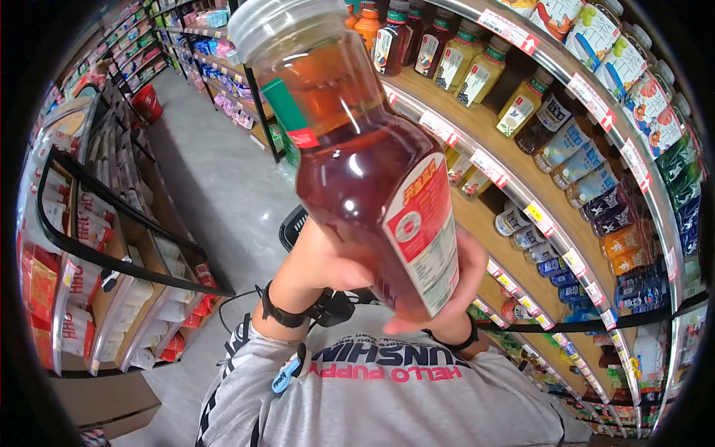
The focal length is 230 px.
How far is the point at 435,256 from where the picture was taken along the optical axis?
11.0 centimetres

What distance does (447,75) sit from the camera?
415 millimetres

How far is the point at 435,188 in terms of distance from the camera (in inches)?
3.49

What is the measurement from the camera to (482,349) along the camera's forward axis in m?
0.299

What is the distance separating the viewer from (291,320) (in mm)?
232

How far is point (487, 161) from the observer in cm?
42.3

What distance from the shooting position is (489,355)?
27.5 centimetres

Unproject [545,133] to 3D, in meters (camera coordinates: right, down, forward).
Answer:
(0.392, -0.221, 0.351)

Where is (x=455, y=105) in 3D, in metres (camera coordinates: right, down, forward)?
(0.209, -0.303, 0.451)

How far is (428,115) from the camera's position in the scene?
44.1cm

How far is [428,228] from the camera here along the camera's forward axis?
9.5 cm
